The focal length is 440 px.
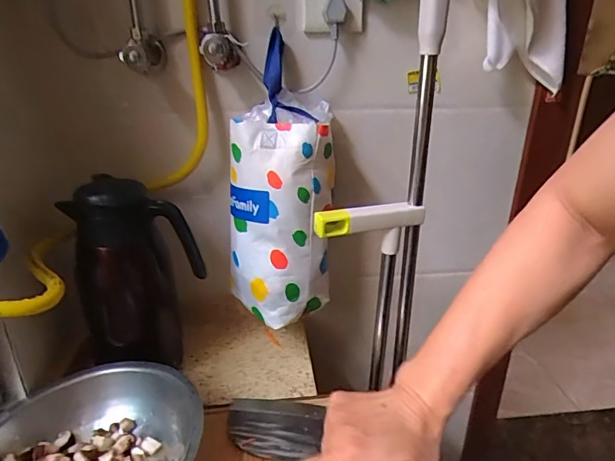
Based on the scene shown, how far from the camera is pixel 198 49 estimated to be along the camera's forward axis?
0.541m

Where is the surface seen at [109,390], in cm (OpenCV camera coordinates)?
(-24.9, 20.1, 55.6)

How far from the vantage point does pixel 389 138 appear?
2.306 feet

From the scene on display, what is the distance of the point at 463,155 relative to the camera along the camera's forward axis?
28.48 inches

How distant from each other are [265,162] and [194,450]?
338 mm

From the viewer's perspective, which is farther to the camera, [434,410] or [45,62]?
[45,62]

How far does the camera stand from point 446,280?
816 mm

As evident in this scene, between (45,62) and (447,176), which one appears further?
(447,176)

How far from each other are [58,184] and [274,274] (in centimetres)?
39.1

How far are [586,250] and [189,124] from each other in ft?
1.826

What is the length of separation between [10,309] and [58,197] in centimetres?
34.9

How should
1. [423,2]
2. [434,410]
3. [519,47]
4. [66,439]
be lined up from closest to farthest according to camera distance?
1. [434,410]
2. [423,2]
3. [66,439]
4. [519,47]

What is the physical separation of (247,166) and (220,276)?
26.1 centimetres

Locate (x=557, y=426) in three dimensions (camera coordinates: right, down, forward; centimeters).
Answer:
(82.1, 64.3, 145.2)

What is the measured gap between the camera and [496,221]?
30.92 inches

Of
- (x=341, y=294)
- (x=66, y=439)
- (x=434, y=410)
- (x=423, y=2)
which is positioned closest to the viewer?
(x=434, y=410)

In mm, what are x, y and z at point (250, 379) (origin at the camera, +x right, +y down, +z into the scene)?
(-84, 220, 651)

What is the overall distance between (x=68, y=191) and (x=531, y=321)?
2.260 feet

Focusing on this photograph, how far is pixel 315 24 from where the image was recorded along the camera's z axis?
60.4 centimetres

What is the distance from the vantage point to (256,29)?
0.737 m

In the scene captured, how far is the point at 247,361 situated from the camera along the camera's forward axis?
68.6cm

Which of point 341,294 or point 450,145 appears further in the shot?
point 341,294

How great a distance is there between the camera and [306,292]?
0.631m
